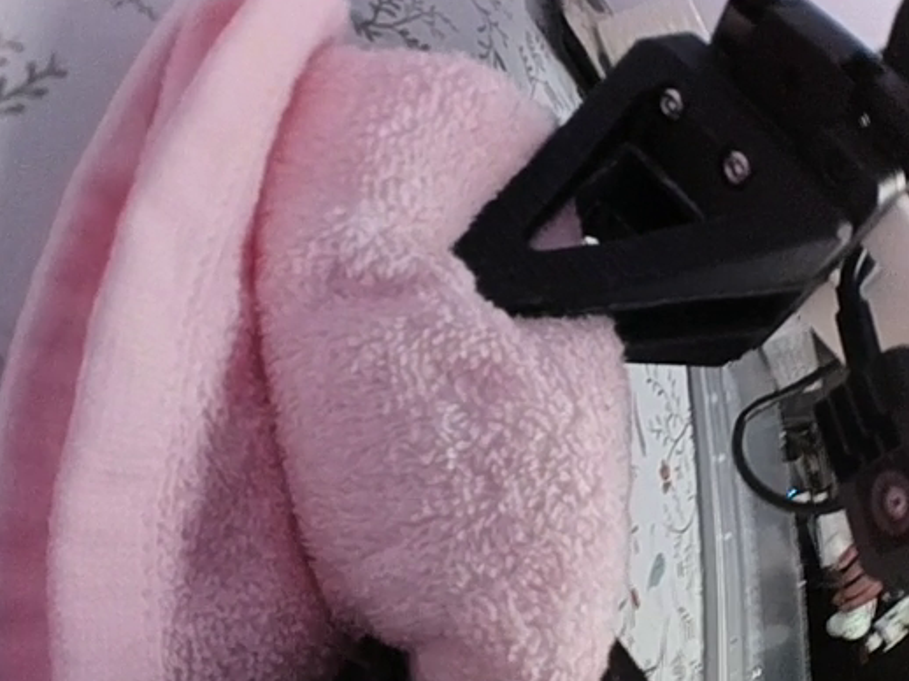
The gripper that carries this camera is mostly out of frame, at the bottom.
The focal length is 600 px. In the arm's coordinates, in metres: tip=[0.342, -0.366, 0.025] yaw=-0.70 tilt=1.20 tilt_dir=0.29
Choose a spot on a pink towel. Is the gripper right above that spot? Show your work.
Pink towel: at (278, 444)
Going straight down, the gripper lands at: (365, 653)
Offset right in the picture ≈ -0.040 m
Offset up in the picture ≈ 0.030 m
Picture right, in the arm's axes = (cos(yaw), sin(yaw)) = (cos(-0.70), sin(-0.70)) = (0.765, -0.644)
Picture up, in the arm's axes = (-sin(yaw), cos(yaw)) = (0.644, 0.765)
Move = offset right × picture right + offset up × picture up = -0.040 × (0.765, -0.644) + 0.030 × (0.644, 0.765) = (-0.011, 0.049) m
Goal = tip + move = (0.342, -0.366) + (-0.011, 0.049) = (0.331, -0.317) m
Distance to move = √((-0.011)² + 0.049²) = 0.050 m
Lined up (within 0.02 m)? 0.050 ≥ 0.02, so no
